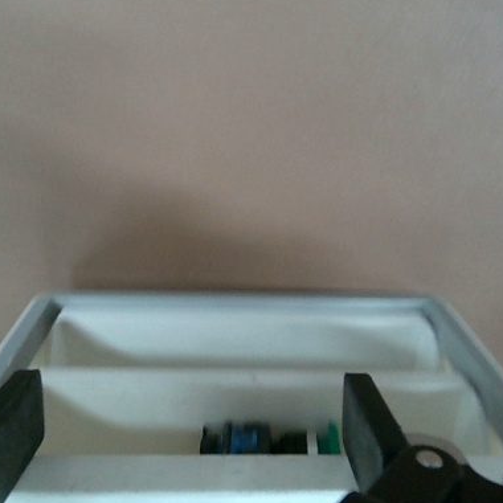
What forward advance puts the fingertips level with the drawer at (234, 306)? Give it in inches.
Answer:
7.3
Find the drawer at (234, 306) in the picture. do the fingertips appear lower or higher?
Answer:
lower
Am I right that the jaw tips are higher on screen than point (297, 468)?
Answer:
yes
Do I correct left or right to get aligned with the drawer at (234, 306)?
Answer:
right
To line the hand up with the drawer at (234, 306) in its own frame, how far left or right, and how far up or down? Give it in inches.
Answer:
0.7 right; 0.8 down
